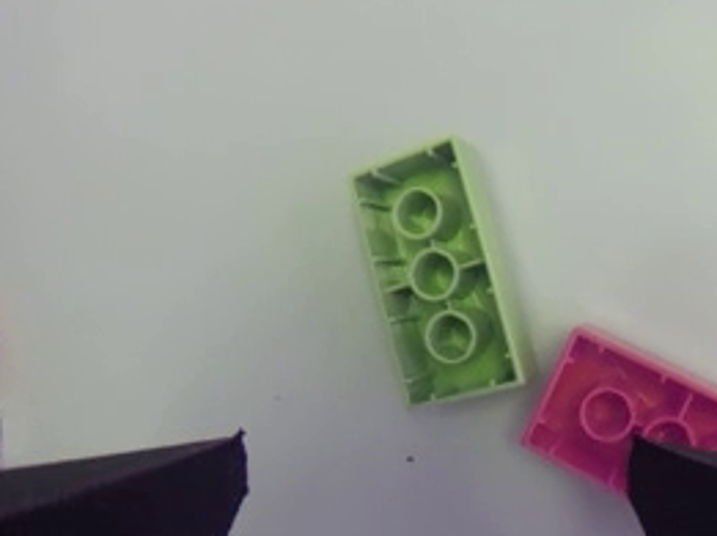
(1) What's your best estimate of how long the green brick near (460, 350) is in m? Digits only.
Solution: 0.063
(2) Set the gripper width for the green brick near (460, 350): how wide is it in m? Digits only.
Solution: 0.032
